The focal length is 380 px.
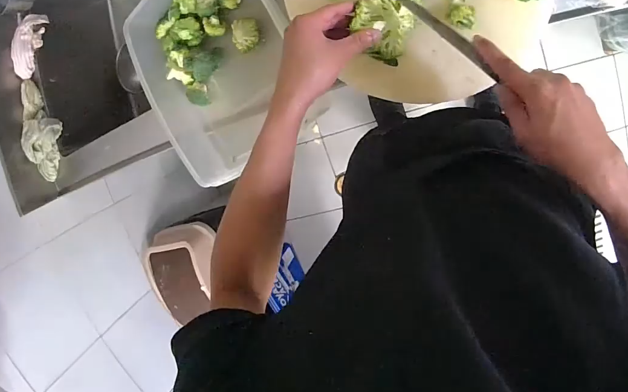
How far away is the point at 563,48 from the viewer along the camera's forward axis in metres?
1.071

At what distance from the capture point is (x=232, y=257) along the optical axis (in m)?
0.392

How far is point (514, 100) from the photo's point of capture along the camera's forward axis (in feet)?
0.967

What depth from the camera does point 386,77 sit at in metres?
0.446

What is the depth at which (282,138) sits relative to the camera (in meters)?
0.372

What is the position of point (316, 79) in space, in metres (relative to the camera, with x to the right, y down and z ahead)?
(0.000, -0.115, 0.362)

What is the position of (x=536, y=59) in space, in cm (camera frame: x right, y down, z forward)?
(81.8, -49.7, 114.4)

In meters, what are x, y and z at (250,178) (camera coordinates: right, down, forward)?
(-0.065, -0.017, 0.377)

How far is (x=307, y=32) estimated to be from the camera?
35.9 centimetres

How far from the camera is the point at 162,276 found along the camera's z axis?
111.5 centimetres

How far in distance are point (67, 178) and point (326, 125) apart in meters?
0.942

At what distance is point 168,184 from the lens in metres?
1.350

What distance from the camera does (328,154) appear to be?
1.406 metres

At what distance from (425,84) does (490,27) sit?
972mm
